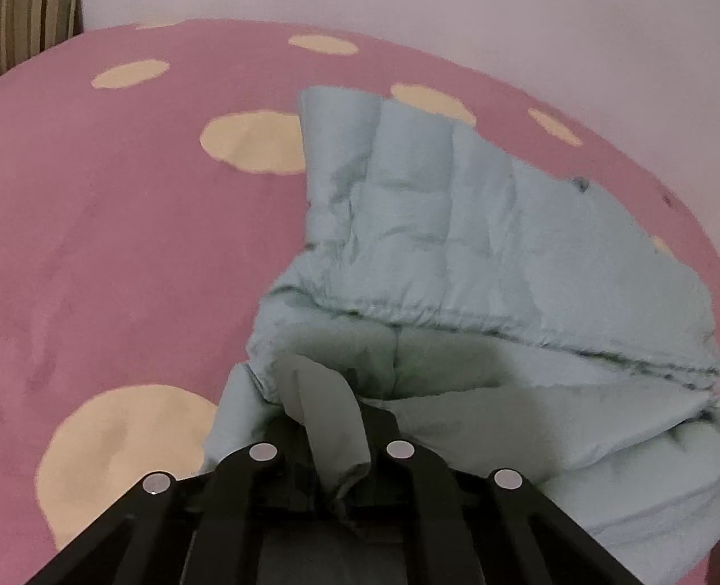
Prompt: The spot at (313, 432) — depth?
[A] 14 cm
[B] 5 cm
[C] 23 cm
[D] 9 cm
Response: [D] 9 cm

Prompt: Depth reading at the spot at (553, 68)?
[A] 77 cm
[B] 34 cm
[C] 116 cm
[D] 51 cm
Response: [D] 51 cm

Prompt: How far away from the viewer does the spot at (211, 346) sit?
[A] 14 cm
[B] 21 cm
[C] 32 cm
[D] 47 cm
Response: [A] 14 cm

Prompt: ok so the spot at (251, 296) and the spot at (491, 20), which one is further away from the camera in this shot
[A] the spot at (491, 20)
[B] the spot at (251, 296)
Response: [A] the spot at (491, 20)

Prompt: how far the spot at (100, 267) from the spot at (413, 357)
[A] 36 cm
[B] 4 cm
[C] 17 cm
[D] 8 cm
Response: [C] 17 cm

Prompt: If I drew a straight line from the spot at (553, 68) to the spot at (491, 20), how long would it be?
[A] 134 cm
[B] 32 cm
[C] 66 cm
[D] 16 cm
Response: [D] 16 cm

